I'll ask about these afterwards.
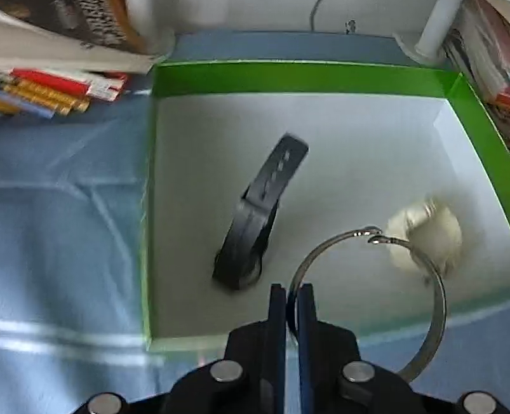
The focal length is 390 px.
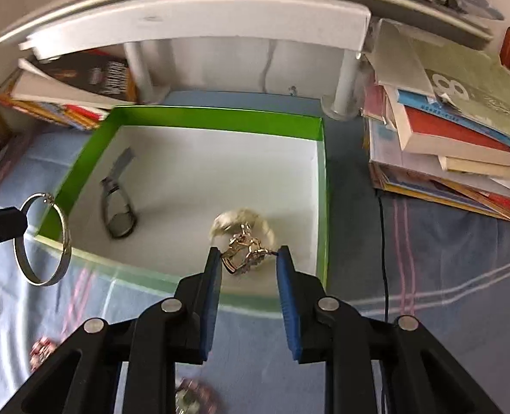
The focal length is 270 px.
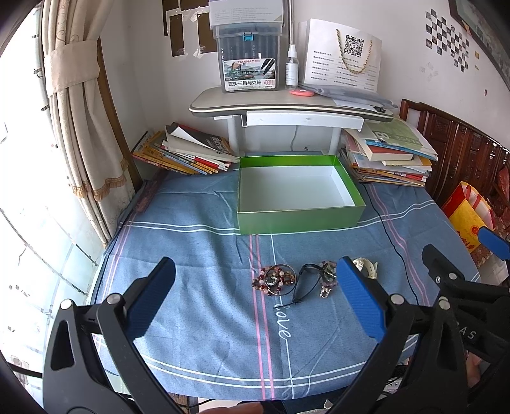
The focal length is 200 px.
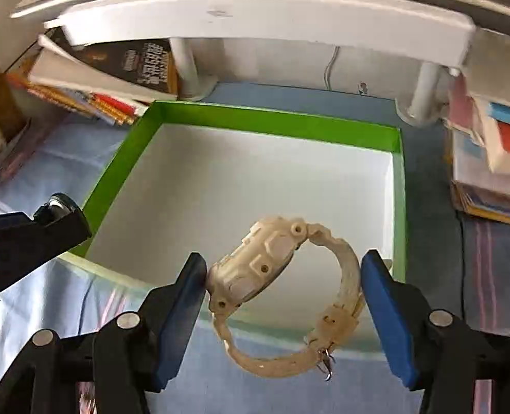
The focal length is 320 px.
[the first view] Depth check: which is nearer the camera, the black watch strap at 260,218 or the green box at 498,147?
The black watch strap
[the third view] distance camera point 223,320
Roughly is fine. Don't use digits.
Twenty-nine centimetres
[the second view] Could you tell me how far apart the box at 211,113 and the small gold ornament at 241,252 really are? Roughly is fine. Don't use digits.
Twenty-three centimetres
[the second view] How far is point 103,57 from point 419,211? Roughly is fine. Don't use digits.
Fifty-eight centimetres
